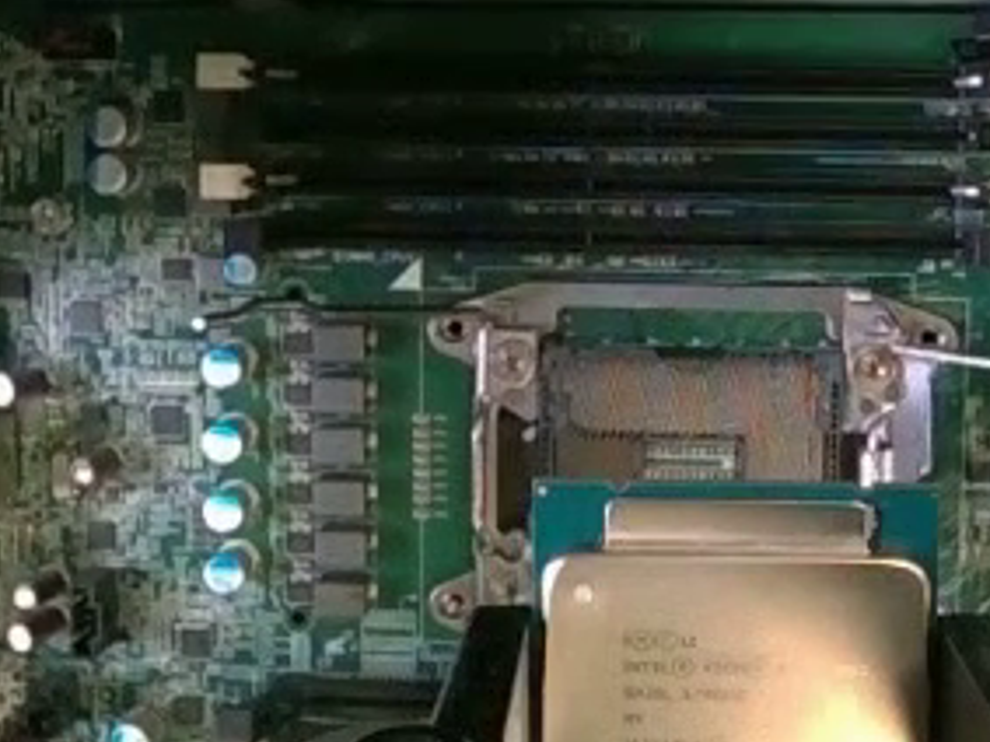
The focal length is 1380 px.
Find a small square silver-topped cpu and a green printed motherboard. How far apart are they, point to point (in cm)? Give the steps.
Small square silver-topped cpu: at (736, 698), depth ≈ 14.1 cm
Green printed motherboard: at (236, 236), depth ≈ 27.2 cm
Offset across the image ≈ 10.1 cm
Depth offset = 27.2 − 14.1 = 13.1 cm
Straight-line distance = √(offset across the image² + depth offset²) = √(10.1² + 13.1²) = 16.5 cm
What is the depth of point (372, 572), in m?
0.282
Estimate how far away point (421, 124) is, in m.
0.273
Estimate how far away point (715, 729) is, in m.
0.141
